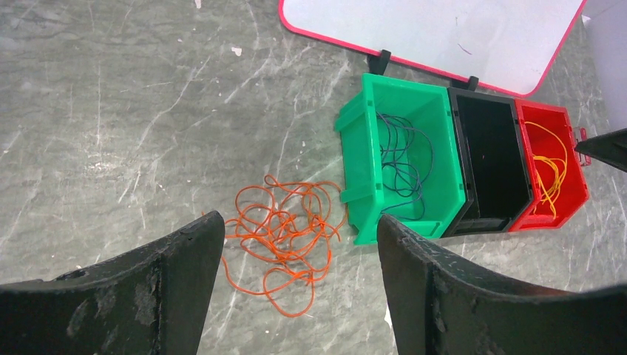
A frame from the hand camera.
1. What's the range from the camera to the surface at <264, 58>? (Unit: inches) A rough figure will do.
Approximately 15 inches.
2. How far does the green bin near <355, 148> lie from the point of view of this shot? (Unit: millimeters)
Its depth is about 368 millimeters.
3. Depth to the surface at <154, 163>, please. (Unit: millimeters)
Looks like 318 millimeters.
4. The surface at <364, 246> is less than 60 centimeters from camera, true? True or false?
true
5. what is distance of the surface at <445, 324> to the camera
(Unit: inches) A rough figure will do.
Roughly 3 inches from the viewpoint.
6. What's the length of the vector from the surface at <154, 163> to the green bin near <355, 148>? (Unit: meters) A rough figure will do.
Best guess: 0.21 meters.
